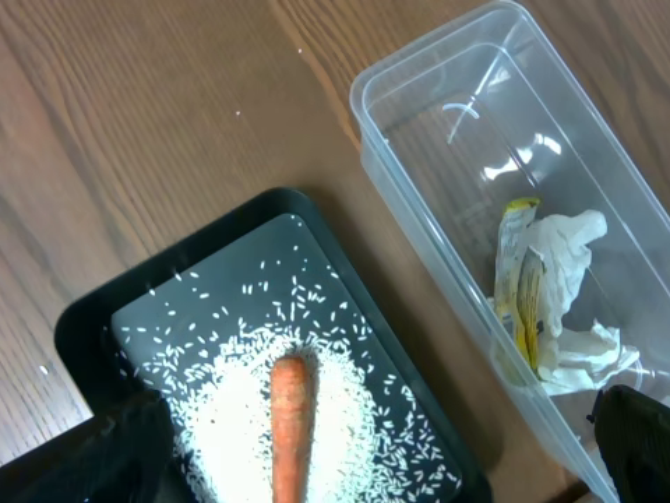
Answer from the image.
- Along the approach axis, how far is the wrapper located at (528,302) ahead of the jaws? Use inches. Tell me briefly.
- 7.0 inches more.
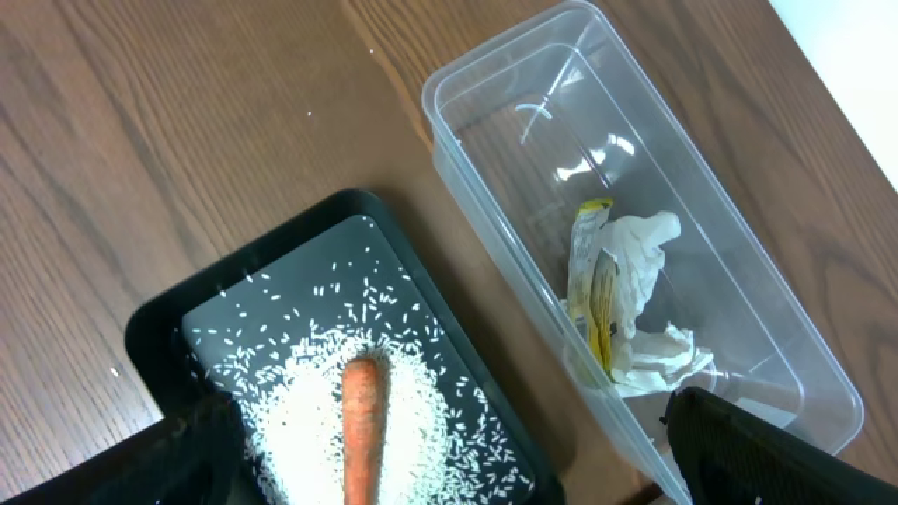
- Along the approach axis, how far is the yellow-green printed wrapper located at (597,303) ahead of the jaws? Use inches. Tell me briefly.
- 7.2 inches more.
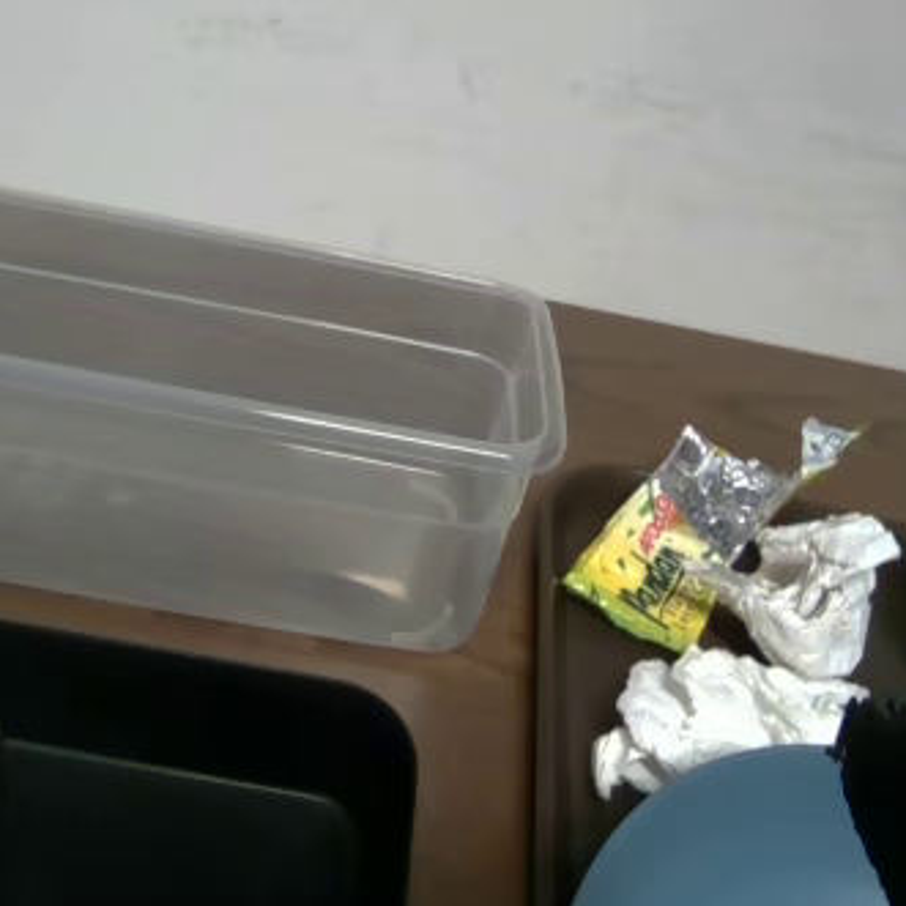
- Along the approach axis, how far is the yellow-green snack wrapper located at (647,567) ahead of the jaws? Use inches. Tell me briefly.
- 9.6 inches more.
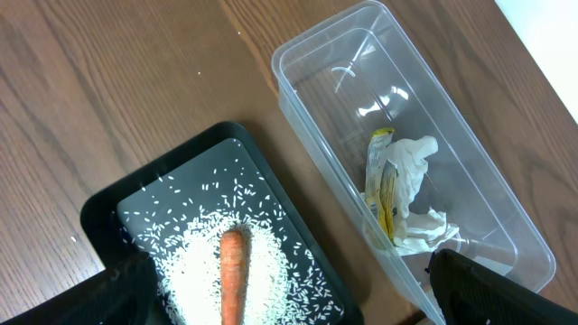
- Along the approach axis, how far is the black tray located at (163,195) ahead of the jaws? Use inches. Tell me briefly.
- 8.3 inches more.
